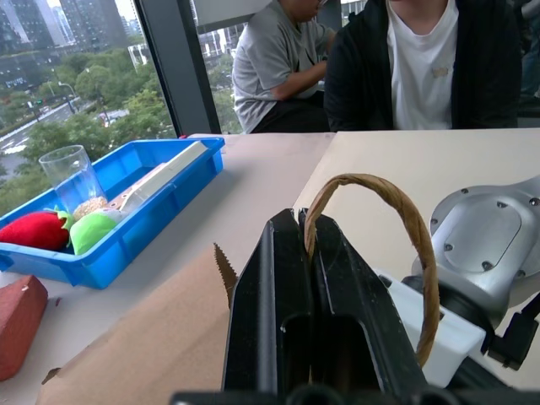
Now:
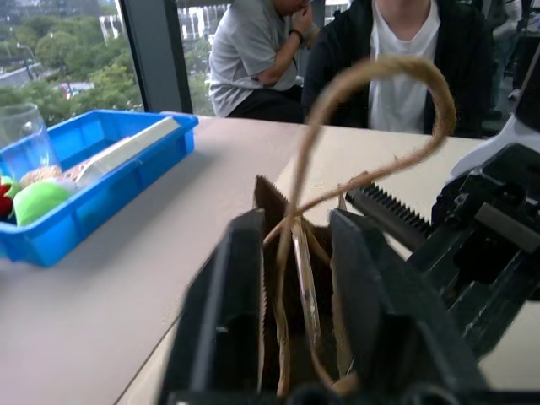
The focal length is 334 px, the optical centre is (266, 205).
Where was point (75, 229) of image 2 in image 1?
[123, 253]
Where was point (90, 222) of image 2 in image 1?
[135, 246]
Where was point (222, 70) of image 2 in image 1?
[244, 86]
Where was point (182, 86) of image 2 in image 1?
[208, 106]
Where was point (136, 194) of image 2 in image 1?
[173, 216]
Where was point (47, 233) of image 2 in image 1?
[100, 259]
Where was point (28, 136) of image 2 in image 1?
[76, 172]
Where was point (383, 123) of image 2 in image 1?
[409, 120]
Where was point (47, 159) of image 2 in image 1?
[94, 191]
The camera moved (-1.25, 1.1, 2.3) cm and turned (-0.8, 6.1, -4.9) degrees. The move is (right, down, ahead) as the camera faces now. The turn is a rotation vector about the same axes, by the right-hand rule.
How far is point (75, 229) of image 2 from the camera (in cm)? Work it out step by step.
In image 1: (123, 253)
Lens distortion: small
Without the rotation = (123, 253) rotated by (0.8, -6.1, 4.9) degrees = (75, 236)
Disparity in y = 236 - 229 = 7 px, too small to triangulate
Depth by eye ≈ 36.3 cm
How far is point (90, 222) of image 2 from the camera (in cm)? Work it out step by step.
In image 1: (135, 246)
Lens distortion: small
Without the rotation = (135, 246) rotated by (0.8, -6.1, 4.9) degrees = (89, 230)
Disparity in y = 230 - 222 = 8 px, too small to triangulate
Depth by eye ≈ 38.1 cm
